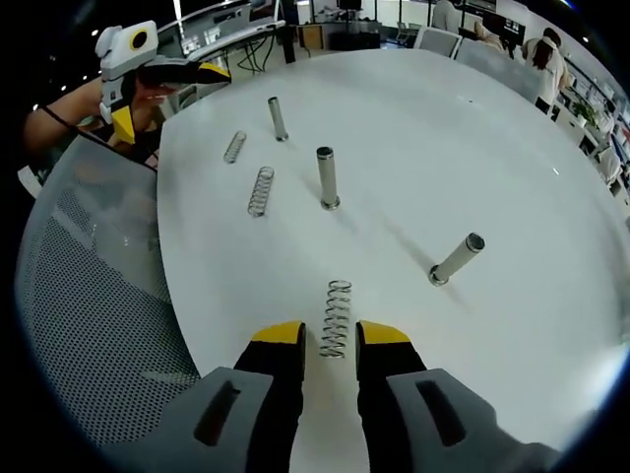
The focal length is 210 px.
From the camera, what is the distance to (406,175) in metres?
0.193

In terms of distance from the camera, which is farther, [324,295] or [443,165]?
[443,165]

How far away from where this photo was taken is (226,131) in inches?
10.87

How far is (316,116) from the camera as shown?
266 mm

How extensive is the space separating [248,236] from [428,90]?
0.450 metres

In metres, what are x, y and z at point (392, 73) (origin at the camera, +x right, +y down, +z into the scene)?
(0.170, -0.396, 0.383)

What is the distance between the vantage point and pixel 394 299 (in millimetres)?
135

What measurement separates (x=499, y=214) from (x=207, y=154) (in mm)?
373

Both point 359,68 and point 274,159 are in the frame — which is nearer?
point 274,159

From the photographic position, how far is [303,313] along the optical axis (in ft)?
0.444

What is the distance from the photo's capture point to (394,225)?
0.165m

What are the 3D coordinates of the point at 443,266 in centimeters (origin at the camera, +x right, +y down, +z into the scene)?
(8.2, 2.3, 12.5)

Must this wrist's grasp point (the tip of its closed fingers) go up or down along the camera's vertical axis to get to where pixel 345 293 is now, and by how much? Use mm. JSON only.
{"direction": "up", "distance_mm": 20}

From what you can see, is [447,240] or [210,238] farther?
[210,238]

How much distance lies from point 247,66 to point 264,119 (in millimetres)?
803

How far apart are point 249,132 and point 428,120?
0.266 metres

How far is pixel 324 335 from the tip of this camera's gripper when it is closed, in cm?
0.7

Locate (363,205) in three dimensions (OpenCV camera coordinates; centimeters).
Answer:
(3.5, -2.4, 17.8)

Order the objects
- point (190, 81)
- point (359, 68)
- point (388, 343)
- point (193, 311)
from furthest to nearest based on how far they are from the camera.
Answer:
point (359, 68)
point (190, 81)
point (193, 311)
point (388, 343)

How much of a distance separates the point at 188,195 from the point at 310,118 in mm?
193

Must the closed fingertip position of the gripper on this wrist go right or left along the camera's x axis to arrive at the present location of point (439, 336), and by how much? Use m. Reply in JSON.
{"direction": "right", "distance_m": 0.077}

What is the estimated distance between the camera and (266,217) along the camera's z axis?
0.589 feet

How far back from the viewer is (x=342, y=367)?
11.5cm

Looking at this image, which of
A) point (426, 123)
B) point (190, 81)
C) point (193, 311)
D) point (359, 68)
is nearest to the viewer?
point (193, 311)

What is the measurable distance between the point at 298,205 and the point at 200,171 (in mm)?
156

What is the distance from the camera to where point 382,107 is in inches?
10.72

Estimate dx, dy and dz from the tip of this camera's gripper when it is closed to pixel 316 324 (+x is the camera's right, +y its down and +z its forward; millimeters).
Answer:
(-9, 0, 6)
